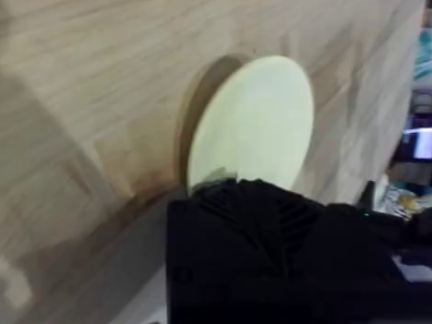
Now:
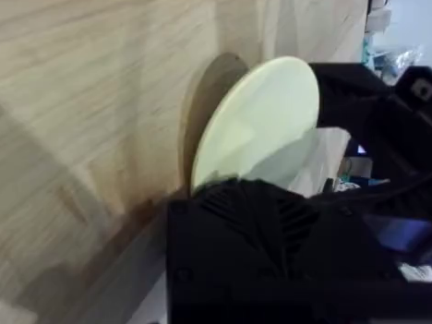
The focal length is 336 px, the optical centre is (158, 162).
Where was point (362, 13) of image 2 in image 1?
[417, 7]
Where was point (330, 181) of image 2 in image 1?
[371, 184]
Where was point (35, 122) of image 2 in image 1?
[46, 102]
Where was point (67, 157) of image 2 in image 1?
[75, 135]
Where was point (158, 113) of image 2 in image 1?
[166, 100]
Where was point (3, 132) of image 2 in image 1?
[17, 109]
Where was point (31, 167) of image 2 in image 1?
[42, 141]
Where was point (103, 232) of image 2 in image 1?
[109, 206]
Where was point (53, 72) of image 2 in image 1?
[62, 59]
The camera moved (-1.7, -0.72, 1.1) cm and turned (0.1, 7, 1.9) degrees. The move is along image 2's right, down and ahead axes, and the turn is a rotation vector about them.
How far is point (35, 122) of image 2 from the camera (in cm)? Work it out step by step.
Match in image 1: (46, 102)
Lens distortion: small
Without the rotation = (46, 102) rotated by (-0.1, -7, -1.9) degrees = (-4, 104)
Parallax in x = -4 − 35 = -39 px
Pixels from centre = -4 − 158 = -162 px
Depth = (focal length × move right − pixels from centre × move ahead) / parallax = (336 × (-1.7) − (-162) × 1.1) / (-39) = (-571.2 − (-178.2)) / (-39) = -393 / (-39) = 10.1 cm
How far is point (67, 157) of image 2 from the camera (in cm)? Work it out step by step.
Match in image 1: (75, 135)
Lens distortion: small
Without the rotation = (75, 135) rotated by (-0.1, -7, -1.9) degrees = (29, 138)
Parallax in x = 29 − 67 = -38 px
Pixels from centre = 29 − 158 = -129 px
Depth = (focal length × move right − pixels from centre × move ahead) / parallax = (336 × (-1.7) − (-129) × 1.1) / (-38) = (-571.2 − (-141.9)) / (-38) = -429.3 / (-38) = 11.3 cm
